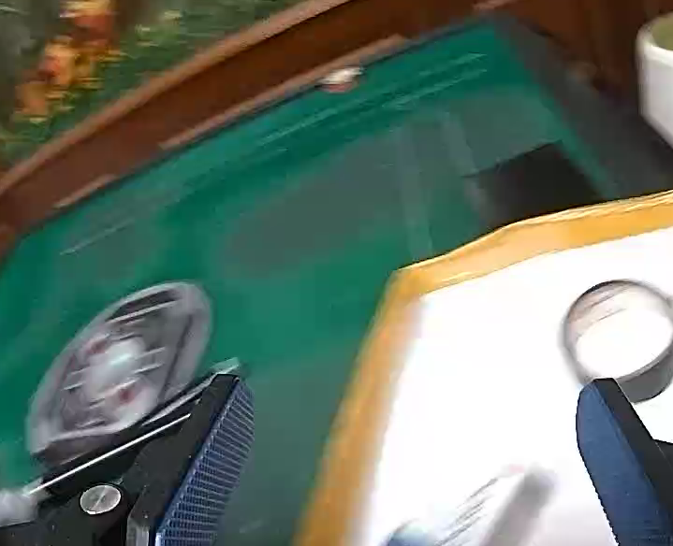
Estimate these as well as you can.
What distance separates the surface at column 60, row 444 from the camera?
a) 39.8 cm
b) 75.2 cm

a

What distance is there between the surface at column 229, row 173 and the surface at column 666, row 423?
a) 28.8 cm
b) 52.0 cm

b

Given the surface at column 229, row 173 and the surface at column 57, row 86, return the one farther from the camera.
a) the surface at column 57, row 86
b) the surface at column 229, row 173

a

